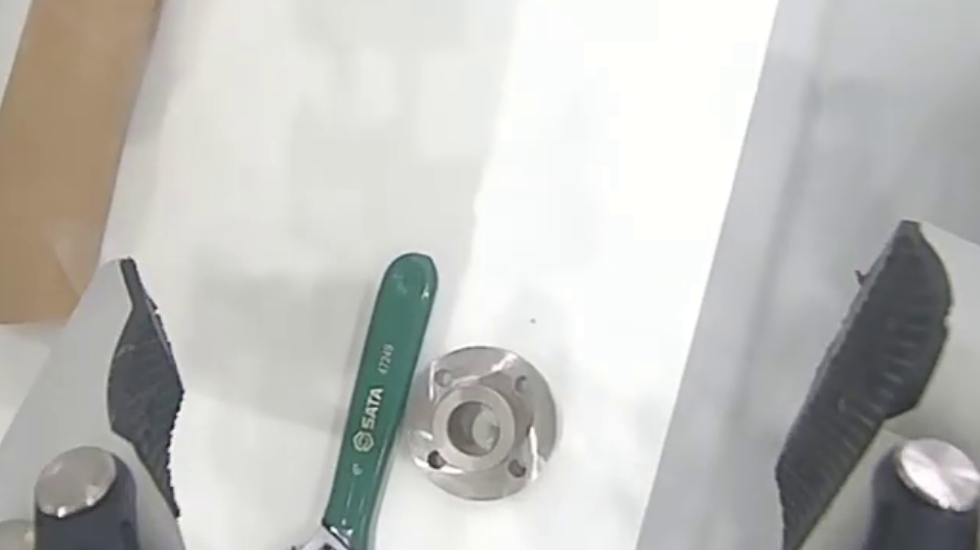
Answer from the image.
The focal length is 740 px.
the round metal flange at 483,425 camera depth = 26cm.
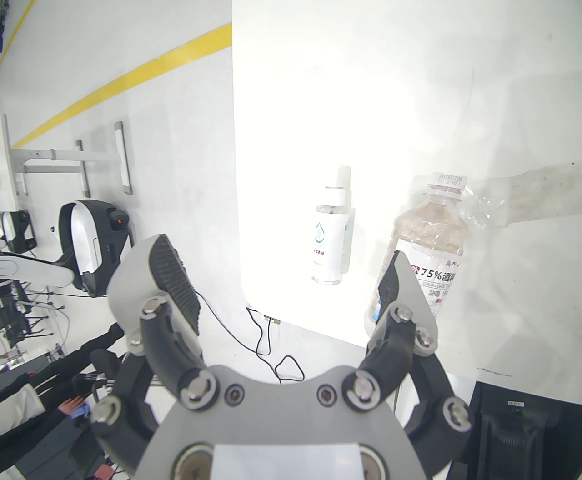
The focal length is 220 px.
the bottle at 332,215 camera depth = 25cm.
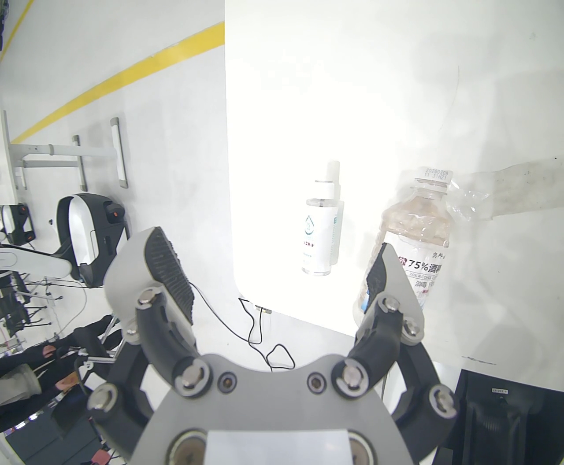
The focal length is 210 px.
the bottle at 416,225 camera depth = 19cm.
